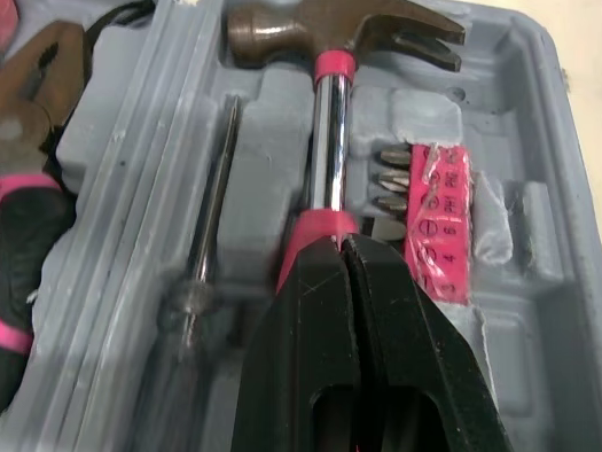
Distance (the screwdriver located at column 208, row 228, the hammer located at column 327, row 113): 1.8 in
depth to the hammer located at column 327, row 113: 5.0 in
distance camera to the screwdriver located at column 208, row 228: 4.4 in
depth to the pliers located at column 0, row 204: 4.0 in
